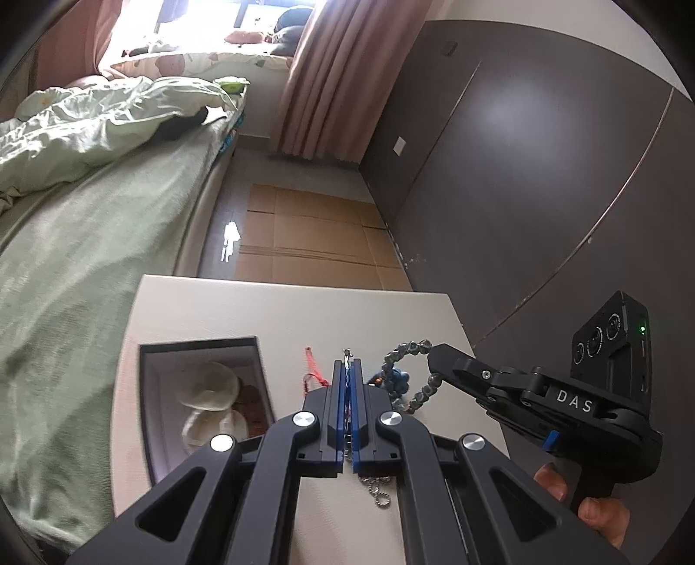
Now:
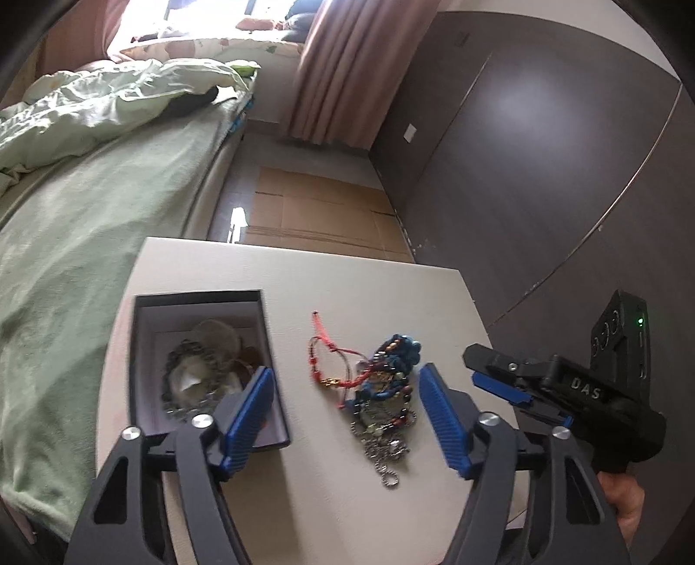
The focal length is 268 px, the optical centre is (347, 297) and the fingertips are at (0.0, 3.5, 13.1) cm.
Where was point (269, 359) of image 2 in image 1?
[267, 402]
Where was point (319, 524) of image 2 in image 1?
[320, 541]
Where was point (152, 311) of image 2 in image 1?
[156, 357]
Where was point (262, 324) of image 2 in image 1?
[258, 369]
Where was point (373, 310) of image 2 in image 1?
[363, 343]
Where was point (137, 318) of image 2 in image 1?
[142, 364]
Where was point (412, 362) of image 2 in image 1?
[401, 391]
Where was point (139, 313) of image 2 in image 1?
[144, 359]
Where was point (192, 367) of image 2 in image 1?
[197, 406]
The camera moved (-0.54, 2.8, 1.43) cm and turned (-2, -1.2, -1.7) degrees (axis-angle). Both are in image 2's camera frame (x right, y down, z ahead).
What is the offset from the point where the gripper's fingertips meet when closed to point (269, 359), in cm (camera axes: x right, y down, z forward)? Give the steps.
Match in image 1: (267, 402)
Lens distortion: too large to triangulate
Depth ≈ 17.5 cm
Right of the camera ≈ -5.3 cm
Down from the camera ≈ 4.3 cm
From the fingertips = (right, down, depth) - fingertips = (-5.3, 4.3, 17.5) - (0.0, 3.5, 13.1) = (-5.3, 0.8, 4.4) cm
Would closing now pinch that exact spot? no
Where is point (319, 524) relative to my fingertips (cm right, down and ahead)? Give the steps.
Match in image 1: (320, 541)
Lens distortion: too large to triangulate
Depth ≈ 15.2 cm
Right of the camera ≈ -2.2 cm
Down from the camera ≈ 17.7 cm
From the fingertips = (right, down, depth) - fingertips = (-2.2, 17.7, 15.2) - (0.0, 3.5, 13.1) = (-2.2, 14.2, 2.1) cm
Would closing now pinch that exact spot? no
